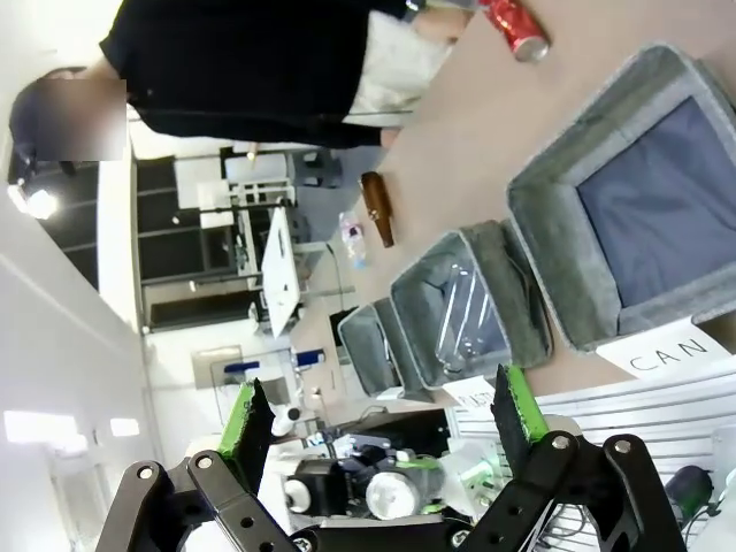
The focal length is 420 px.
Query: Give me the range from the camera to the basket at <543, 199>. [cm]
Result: 48.5 cm
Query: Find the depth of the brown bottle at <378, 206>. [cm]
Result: 97.9 cm
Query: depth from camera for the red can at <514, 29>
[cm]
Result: 46.0 cm
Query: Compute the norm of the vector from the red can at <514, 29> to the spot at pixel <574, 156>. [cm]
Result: 19.7 cm
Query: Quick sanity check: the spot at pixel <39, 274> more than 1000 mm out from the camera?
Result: Yep
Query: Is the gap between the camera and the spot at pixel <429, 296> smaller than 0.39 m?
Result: Nope
